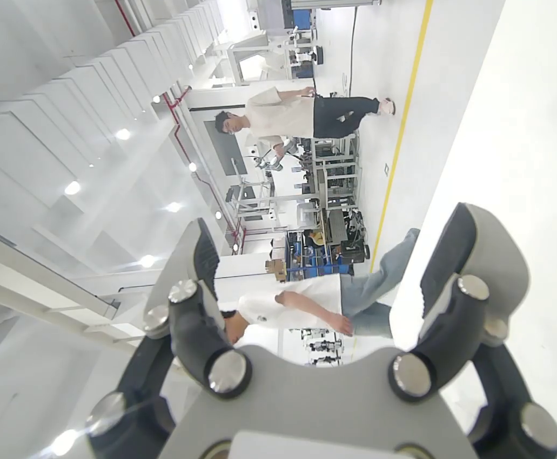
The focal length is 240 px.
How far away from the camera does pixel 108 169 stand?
426.1 centimetres

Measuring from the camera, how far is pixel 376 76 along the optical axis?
243.6 cm

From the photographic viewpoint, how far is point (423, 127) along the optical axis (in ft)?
5.25

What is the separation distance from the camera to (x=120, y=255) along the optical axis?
4.72 meters

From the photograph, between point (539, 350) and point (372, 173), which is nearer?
point (539, 350)

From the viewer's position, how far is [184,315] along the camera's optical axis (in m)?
0.08

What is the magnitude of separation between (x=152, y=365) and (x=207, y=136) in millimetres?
7042

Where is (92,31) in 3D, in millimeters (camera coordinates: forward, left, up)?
(4107, 2894, 3200)

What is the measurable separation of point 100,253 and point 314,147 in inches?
148.17

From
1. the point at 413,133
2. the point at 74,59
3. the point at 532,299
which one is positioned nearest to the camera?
the point at 532,299

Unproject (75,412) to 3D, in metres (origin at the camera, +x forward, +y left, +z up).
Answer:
(4.838, 3.086, -2.828)

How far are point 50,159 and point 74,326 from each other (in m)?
2.88

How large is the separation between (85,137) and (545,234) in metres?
4.38

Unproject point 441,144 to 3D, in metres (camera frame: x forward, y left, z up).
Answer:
(1.409, -1.114, 0.581)

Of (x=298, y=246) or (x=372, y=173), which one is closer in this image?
(x=372, y=173)

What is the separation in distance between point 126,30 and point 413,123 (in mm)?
5461

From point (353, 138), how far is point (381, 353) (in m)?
4.21

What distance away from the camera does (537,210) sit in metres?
0.20

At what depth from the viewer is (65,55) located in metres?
3.86

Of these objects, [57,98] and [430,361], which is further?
[57,98]

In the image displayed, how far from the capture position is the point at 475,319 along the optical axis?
6.2 centimetres

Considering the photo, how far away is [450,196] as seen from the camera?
1.132 feet

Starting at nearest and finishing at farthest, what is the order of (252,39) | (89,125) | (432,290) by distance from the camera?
(432,290), (89,125), (252,39)
